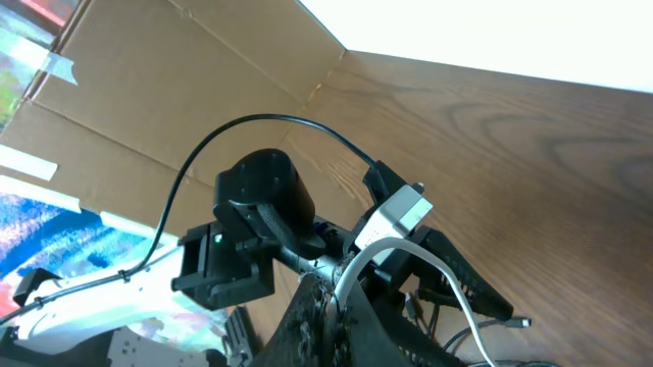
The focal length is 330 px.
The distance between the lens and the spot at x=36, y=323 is 305 millimeters.
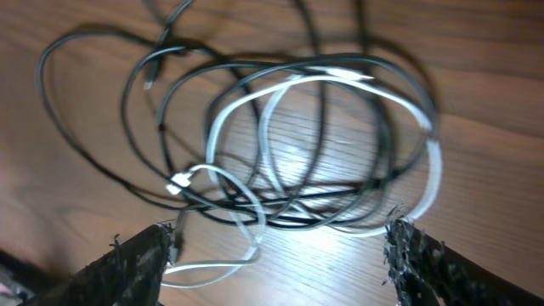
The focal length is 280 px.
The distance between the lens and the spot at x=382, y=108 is 178 millimeters.
